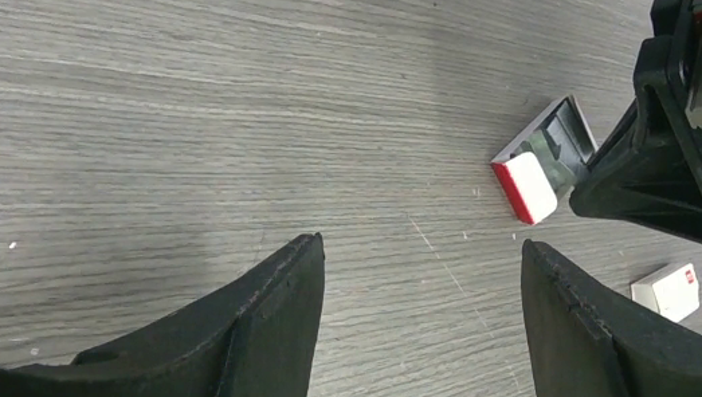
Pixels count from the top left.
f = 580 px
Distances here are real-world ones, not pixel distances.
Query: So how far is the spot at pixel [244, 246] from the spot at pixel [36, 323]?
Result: 0.064 m
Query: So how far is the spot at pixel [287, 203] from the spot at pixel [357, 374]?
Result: 0.072 m
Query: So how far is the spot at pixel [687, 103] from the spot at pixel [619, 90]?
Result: 0.198 m
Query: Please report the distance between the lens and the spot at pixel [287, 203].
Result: 0.220 m
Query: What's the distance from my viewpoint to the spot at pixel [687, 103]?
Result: 0.173 m
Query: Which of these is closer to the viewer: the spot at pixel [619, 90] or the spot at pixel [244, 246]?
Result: The spot at pixel [244, 246]
